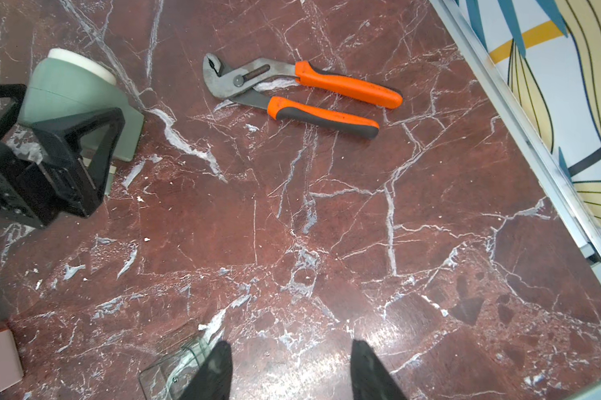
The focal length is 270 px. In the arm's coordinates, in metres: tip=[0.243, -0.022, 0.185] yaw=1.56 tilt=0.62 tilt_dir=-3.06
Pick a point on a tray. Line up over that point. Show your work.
Tray: pixel (168, 374)
Going straight down, the gripper lands at: (302, 284)
Error right in the picture ≈ -0.131 m
Error up in the picture ≈ -0.083 m
Picture right, in the arm's axes = (cos(yaw), sin(yaw)) = (cos(1.56), sin(1.56)) = (0.011, 1.000)
Picture up, in the arm's axes = (-sin(yaw), cos(yaw)) = (-1.000, 0.011)
Move = error right × picture right + error up × picture up = -0.131 × (0.011, 1.000) + (-0.083) × (-1.000, 0.011) = (0.082, -0.132) m
New position = tip + move = (0.243, -0.022) + (0.082, -0.132) = (0.325, -0.154) m
Length of the move = √(0.082² + (-0.132)²) = 0.155 m
Lined up before moving (within 0.02 m)? 0.155 ≥ 0.02, so no
